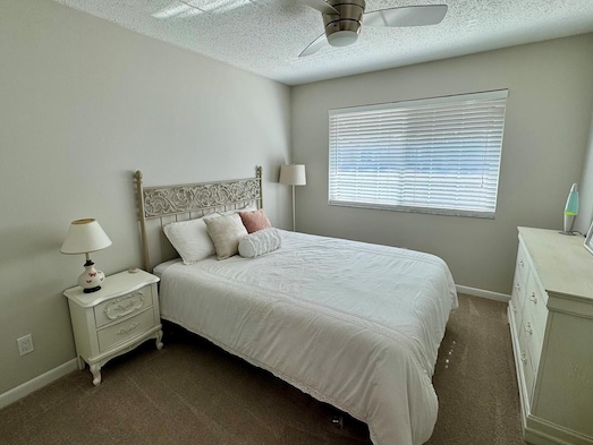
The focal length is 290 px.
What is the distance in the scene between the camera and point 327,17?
1.68 meters

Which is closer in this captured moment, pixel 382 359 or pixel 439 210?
pixel 382 359

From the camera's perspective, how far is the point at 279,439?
5.46ft

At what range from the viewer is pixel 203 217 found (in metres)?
2.83

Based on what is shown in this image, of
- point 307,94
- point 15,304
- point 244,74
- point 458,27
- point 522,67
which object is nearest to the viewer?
point 15,304

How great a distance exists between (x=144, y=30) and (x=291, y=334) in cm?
258

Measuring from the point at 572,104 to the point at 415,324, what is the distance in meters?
2.58

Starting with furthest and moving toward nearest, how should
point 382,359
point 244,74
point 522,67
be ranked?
point 244,74
point 522,67
point 382,359

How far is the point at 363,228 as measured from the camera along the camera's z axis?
387 cm

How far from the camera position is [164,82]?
2.51 m

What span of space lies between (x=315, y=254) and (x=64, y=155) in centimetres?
211

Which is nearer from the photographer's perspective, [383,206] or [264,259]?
[264,259]

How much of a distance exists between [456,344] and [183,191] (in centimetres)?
279

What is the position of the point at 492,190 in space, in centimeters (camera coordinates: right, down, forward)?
(203, -34, 304)

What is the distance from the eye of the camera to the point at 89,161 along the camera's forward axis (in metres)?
2.08

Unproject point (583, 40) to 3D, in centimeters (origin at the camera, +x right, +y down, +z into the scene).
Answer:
(243, -155, 244)

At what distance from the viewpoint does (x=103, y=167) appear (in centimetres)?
217

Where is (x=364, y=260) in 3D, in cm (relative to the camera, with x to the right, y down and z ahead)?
(59, 33, 254)

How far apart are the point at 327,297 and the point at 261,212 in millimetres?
1640

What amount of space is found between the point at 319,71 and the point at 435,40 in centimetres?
132

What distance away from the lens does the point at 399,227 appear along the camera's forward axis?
360 cm

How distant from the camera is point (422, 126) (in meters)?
3.26

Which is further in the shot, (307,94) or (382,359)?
(307,94)
